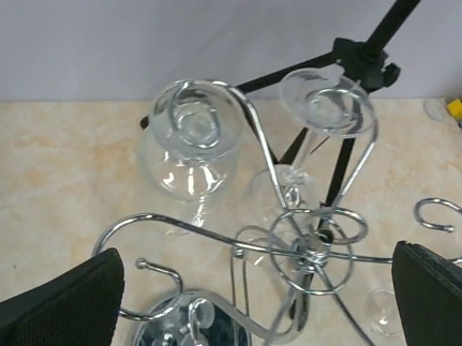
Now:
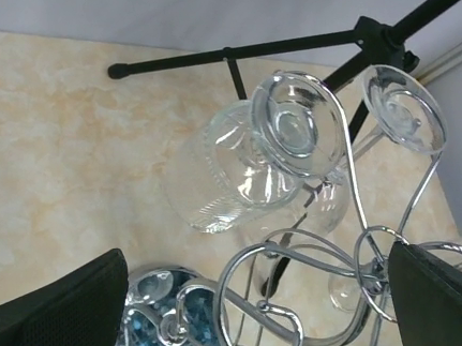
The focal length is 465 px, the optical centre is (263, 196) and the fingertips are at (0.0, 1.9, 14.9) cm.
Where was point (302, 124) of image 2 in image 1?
[205, 119]
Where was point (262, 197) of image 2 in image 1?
[187, 189]
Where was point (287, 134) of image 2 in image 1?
[193, 130]
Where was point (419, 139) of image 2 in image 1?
[345, 126]
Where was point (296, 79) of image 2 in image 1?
[200, 85]
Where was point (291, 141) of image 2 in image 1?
[196, 136]
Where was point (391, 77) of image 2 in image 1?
[311, 75]
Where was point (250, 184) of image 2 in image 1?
[173, 178]
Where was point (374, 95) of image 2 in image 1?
[297, 94]
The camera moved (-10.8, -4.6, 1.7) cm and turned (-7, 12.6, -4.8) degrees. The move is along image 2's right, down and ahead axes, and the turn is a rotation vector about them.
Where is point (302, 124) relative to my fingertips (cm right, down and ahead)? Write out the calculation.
In image 1: (205, 119)
Lens distortion: small
Without the rotation = (205, 119) rotated by (7, -12.6, 4.8) degrees = (103, 44)
Parallax in x = 103 - 302 = -199 px
Pixels from centre = 103 - 263 = -160 px
Depth = (focal length * move right - pixels from centre * move ahead) / parallax = (465 * (-10.8) - (-160) * 1.7) / (-199) = (-5022 - (-272)) / (-199) = -4750 / (-199) = 23.9 cm
Right of the camera = (x - centre x) * depth / focal length = (302 - 263) * 23.9 / 465 = 2.0 cm
Down from the camera = (y - centre y) * depth / focal length = (124 - 196) * 23.9 / 465 = -3.7 cm
From the fingertips = (right, down, depth) - fingertips = (2.0, -3.7, 23.9) - (0.0, 1.9, 14.9) = (2.0, -5.6, 9.0) cm
Would closing now pinch that exact spot? no
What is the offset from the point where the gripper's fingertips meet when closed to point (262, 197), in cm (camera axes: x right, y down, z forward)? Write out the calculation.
In image 1: (187, 189)
Lens distortion: small
Without the rotation = (187, 189) rotated by (7, -12.6, 4.8) degrees = (78, 118)
Parallax in x = 78 - 262 = -184 px
Pixels from centre = 78 - 263 = -185 px
Depth = (focal length * move right - pixels from centre * move ahead) / parallax = (465 * (-10.8) - (-185) * 1.7) / (-184) = (-5022 - (-314.5)) / (-184) = -4707.5 / (-184) = 25.6 cm
Right of the camera = (x - centre x) * depth / focal length = (262 - 263) * 25.6 / 465 = -0.1 cm
Down from the camera = (y - centre y) * depth / focal length = (197 - 196) * 25.6 / 465 = 0.1 cm
From the fingertips = (right, down, depth) - fingertips = (-0.1, 0.1, 25.6) - (0.0, 1.9, 14.9) = (-0.1, -1.8, 10.7) cm
Would closing now pinch that exact spot? no
